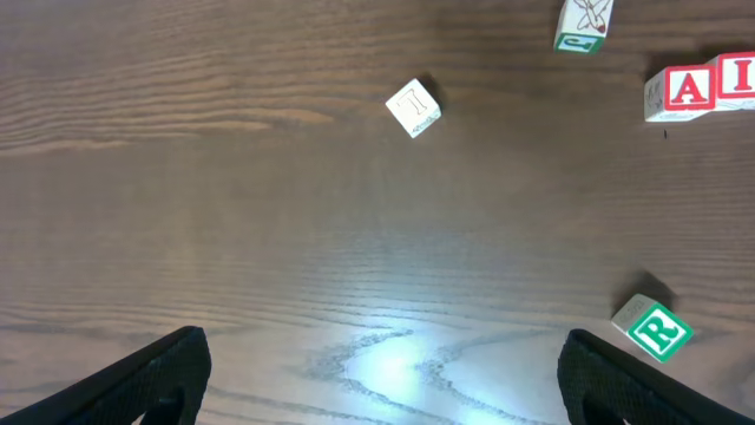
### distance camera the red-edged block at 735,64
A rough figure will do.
Estimated at 24 centimeters.

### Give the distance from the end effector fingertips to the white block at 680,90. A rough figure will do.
It measures 27 centimeters.

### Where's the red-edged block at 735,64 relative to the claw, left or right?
Pretty sure it's right.

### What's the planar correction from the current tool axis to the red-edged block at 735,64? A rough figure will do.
Shift 23 centimeters right and 5 centimeters up.

